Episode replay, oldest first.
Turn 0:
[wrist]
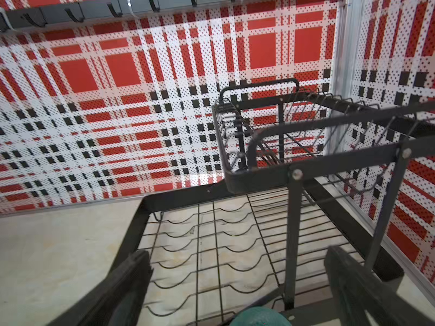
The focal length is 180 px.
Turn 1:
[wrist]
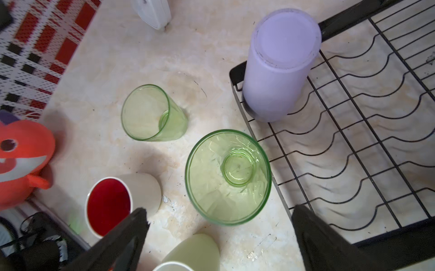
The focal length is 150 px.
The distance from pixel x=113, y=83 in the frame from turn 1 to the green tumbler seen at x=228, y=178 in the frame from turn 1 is 35.0 cm.
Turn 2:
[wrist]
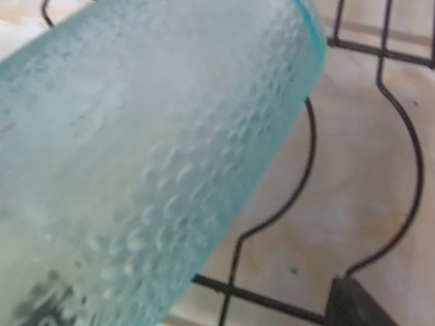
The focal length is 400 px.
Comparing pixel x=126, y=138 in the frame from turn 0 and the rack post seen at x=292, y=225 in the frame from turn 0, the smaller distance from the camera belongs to the rack post seen at x=292, y=225 in the frame from turn 0.
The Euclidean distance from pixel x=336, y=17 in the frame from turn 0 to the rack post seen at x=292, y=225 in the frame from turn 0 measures 50.0 cm.
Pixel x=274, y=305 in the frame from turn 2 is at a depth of 15.9 cm.
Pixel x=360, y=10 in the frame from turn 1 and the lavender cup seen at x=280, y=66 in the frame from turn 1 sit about 20.4 cm from each other.
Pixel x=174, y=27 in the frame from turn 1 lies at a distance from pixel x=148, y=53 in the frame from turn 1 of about 8.3 cm.
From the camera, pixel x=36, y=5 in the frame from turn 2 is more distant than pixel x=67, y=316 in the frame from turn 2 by 10.8 cm.
